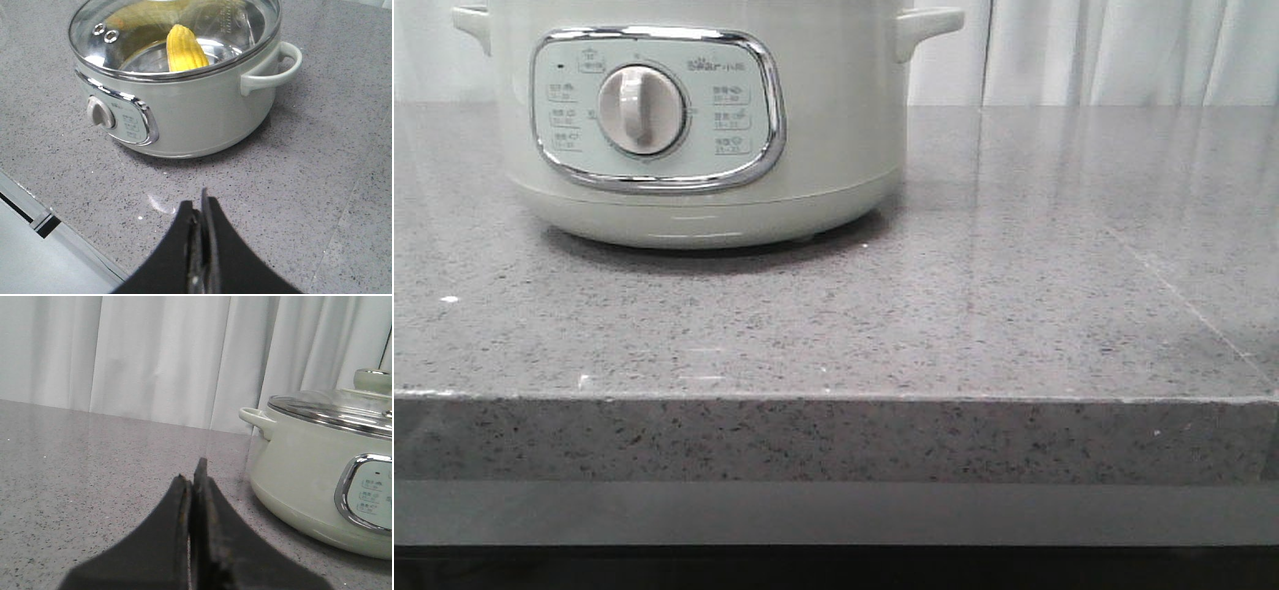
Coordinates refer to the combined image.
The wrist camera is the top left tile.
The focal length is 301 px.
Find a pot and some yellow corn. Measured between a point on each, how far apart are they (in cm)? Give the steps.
Pot: pixel (196, 117), depth ≈ 30.4 cm
Yellow corn: pixel (185, 51), depth ≈ 37.1 cm
Gap in the image plane ≈ 8.6 cm
Depth gap = 37.1 - 30.4 = 6.7 cm
Straight-line distance = sqrt(gap in the image plane^2 + depth gap^2) = sqrt(8.6^2 + 6.7^2) = 10.9 cm
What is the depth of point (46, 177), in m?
0.38
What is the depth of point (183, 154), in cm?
34.5
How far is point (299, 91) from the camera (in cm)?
44.6
